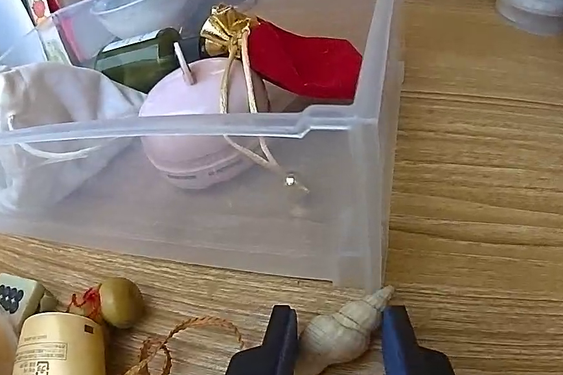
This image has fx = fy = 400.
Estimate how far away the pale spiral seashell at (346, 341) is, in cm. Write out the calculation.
Physical span ≈ 1.6 cm
Edge pixels: (333, 312), (355, 360)
Span in pixels = sqrt((355 - 333)^2 + (360 - 312)^2) = 53 px
Distance = focal length * physical span / span in pixels = 400 * 1.6 / 53 = 12.1 cm
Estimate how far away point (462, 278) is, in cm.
13.8
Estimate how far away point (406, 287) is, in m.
0.139
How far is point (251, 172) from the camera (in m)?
0.095
